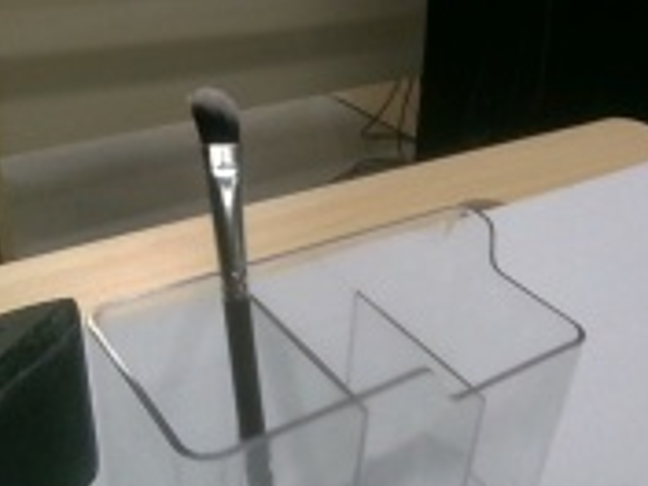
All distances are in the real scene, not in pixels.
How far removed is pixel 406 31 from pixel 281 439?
1.810 metres

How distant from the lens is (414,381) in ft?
0.602

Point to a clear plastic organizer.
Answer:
(340,443)

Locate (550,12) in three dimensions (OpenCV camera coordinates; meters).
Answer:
(0.422, -0.426, 1.470)

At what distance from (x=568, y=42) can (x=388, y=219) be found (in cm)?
108.6

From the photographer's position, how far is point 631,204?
49.7 cm

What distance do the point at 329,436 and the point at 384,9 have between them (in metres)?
1.736

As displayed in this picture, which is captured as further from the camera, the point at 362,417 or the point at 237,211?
the point at 237,211

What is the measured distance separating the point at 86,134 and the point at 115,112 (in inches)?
2.68

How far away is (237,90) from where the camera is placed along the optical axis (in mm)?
1682

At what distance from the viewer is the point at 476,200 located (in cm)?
53.2

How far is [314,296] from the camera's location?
240 millimetres

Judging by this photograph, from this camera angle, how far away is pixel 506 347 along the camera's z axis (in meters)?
0.255

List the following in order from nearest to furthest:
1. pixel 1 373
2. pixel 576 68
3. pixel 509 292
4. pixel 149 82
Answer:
pixel 1 373, pixel 509 292, pixel 576 68, pixel 149 82

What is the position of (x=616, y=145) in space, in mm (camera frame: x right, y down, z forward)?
(237, -79, 633)

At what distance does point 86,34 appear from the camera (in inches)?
56.69

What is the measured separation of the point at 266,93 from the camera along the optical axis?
5.666 feet

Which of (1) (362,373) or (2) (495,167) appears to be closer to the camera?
(1) (362,373)
